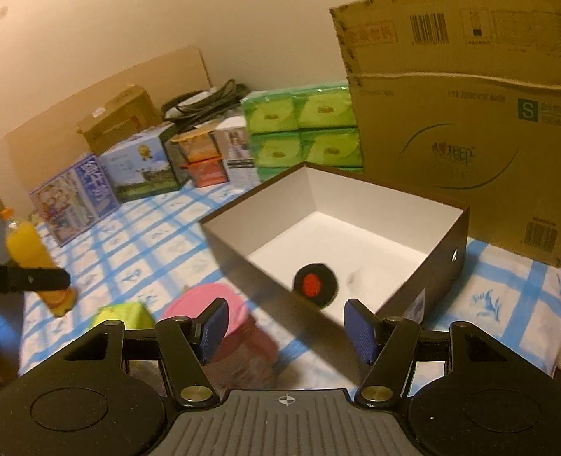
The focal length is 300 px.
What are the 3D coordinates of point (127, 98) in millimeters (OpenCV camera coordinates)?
(-842, -713, 1439)

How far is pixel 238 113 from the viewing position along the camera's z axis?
145.6 centimetres

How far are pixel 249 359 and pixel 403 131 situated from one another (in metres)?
0.414

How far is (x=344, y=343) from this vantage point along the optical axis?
27.5 centimetres

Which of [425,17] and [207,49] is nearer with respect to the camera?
[425,17]

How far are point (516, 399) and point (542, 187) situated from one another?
424 mm

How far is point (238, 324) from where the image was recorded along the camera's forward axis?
279 millimetres

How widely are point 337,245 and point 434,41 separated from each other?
1.247ft

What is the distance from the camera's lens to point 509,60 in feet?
0.851

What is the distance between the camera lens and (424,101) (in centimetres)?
40.1

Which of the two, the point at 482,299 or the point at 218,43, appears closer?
the point at 482,299

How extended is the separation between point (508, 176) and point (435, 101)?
0.155 m

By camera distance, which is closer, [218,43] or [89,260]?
[89,260]

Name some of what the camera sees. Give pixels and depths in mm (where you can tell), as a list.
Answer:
- tall cardboard carton [473, 144]: 373 mm
- orange juice bottle [28, 251]: 504 mm
- yellow-green packet [122, 315]
- pink-lidded jar [205, 305]

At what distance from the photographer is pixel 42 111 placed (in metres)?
1.304

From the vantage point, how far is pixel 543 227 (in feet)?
1.106

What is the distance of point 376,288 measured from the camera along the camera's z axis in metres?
0.438

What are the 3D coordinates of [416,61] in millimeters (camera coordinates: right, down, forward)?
(197, -244, 372)
